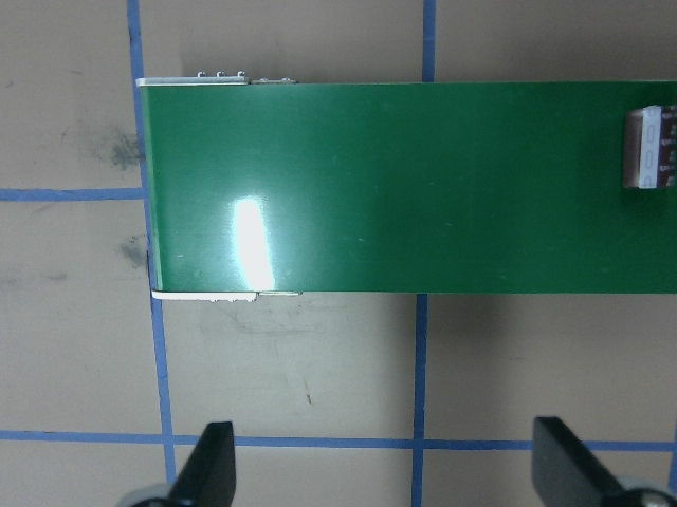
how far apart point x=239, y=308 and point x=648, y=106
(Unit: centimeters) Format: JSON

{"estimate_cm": 36}

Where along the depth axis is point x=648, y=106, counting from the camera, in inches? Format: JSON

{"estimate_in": 13}

